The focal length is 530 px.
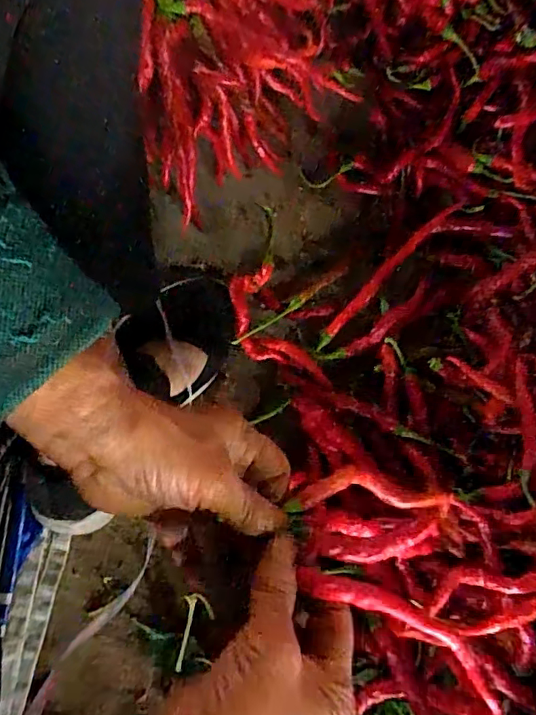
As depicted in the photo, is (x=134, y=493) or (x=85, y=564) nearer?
(x=134, y=493)

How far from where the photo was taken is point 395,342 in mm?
441

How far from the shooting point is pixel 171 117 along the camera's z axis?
44.9 cm

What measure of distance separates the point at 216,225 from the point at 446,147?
0.728ft

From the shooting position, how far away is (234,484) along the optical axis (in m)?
0.260

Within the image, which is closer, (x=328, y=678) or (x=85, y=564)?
(x=328, y=678)

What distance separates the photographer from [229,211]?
1.658 ft

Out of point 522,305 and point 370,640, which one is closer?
point 370,640

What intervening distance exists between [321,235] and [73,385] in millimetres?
319

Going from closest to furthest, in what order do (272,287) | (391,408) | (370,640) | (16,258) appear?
(16,258)
(370,640)
(391,408)
(272,287)

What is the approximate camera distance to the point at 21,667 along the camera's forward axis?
15.31 inches

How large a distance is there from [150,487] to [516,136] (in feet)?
1.342

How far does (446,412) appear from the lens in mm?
417

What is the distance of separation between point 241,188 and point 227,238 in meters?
0.053

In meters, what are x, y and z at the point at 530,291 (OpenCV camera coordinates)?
(0.212, -0.053, 0.424)

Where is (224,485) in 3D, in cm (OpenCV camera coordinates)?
(-2.1, 6.1, 25.0)

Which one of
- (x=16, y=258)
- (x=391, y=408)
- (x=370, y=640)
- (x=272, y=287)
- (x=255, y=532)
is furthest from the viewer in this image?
(x=272, y=287)

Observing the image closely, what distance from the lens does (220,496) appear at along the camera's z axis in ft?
0.817

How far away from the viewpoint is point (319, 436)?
428 millimetres

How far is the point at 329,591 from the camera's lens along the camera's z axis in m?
0.252

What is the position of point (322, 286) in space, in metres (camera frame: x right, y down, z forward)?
(0.049, -0.063, 0.471)

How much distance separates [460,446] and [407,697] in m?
0.177

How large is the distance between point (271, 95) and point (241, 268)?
0.539 ft
